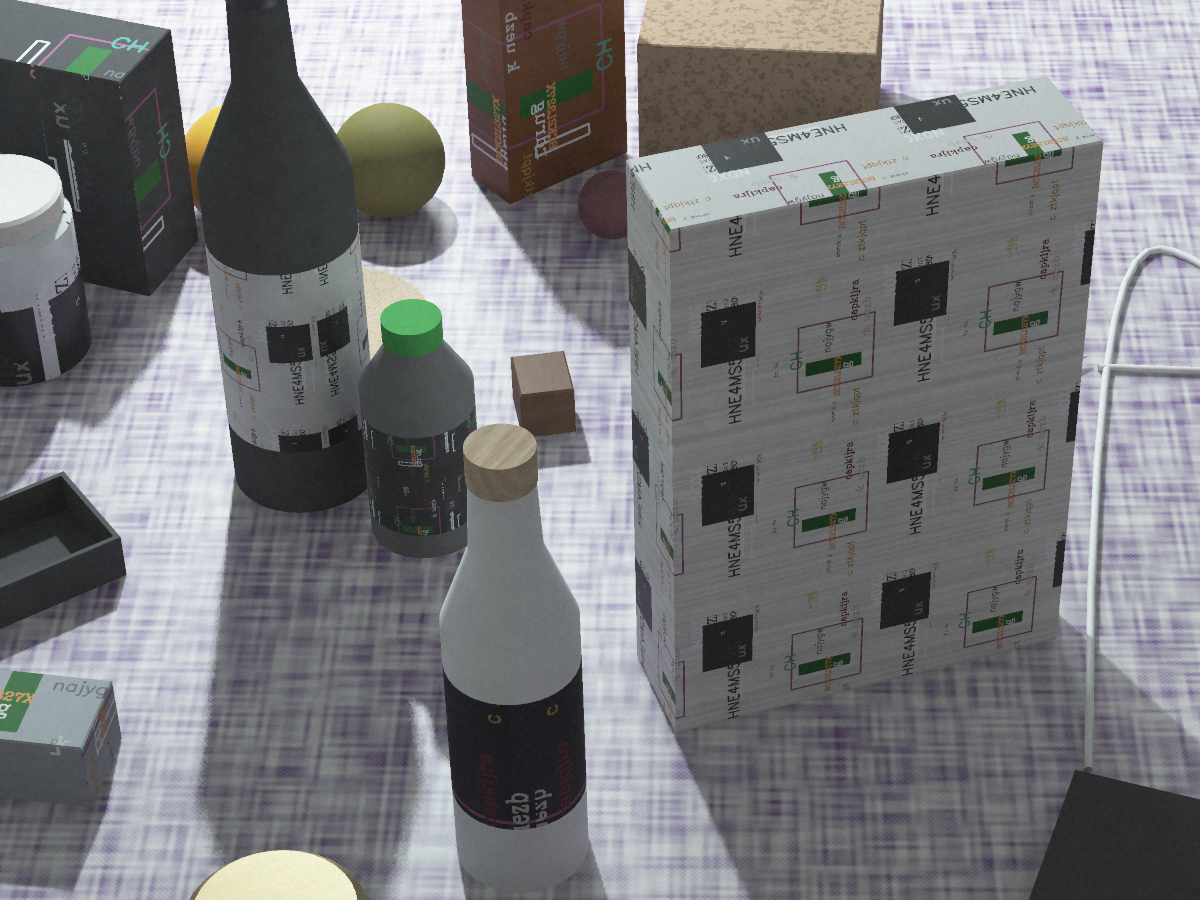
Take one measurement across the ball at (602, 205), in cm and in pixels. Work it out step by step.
Actual size ≈ 3.7 cm
Endpoints: (601, 172), (603, 237)
Size in the image = √((603 − 601)² + (237 − 172)²) = 65 px
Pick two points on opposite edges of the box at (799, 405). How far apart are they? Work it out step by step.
Actual size ≈ 20.4 cm
Endpoints: (632, 409), (1078, 399)
Size in the image = √((1078 − 632)² + (409 − 399)²) = 446 px
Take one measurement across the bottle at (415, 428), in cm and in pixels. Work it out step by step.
Actual size ≈ 5.6 cm
Endpoints: (363, 433), (476, 423)
Size in the image = √((476 − 363)² + (433 − 423)²) = 113 px
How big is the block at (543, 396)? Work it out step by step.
Actual size ≈ 4.4 cm
Endpoints: (538, 354), (548, 434)
Size in the image = √((548 − 538)² + (434 − 354)²) = 81 px
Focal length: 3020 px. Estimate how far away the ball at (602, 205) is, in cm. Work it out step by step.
Distance = focal length × actual size ÷ size in the image = 3020 × 3.7 ÷ 65 = 171.9 cm
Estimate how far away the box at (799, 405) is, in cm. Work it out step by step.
Distance = focal length × actual size ÷ size in the image = 3020 × 20.4 ÷ 446 = 138.1 cm
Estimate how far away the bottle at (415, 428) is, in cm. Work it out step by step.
Distance = focal length × actual size ÷ size in the image = 3020 × 5.6 ÷ 113 = 149.7 cm
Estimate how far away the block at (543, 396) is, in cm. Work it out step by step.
Distance = focal length × actual size ÷ size in the image = 3020 × 4.4 ÷ 81 = 164.0 cm
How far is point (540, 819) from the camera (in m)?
1.320
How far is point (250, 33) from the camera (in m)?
1.406
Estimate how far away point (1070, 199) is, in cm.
130.1
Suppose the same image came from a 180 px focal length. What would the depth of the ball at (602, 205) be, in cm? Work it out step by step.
Distance = focal length × actual size ÷ size in the image = 180 × 3.7 ÷ 65 = 10.2 cm
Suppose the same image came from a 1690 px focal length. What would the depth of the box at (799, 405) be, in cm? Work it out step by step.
Distance = focal length × actual size ÷ size in the image = 1690 × 20.4 ÷ 446 = 77.3 cm
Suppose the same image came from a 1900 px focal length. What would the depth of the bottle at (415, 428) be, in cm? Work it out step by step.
Distance = focal length × actual size ÷ size in the image = 1900 × 5.6 ÷ 113 = 94.2 cm
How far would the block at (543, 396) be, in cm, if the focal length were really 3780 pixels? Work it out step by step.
Distance = focal length × actual size ÷ size in the image = 3780 × 4.4 ÷ 81 = 205.3 cm
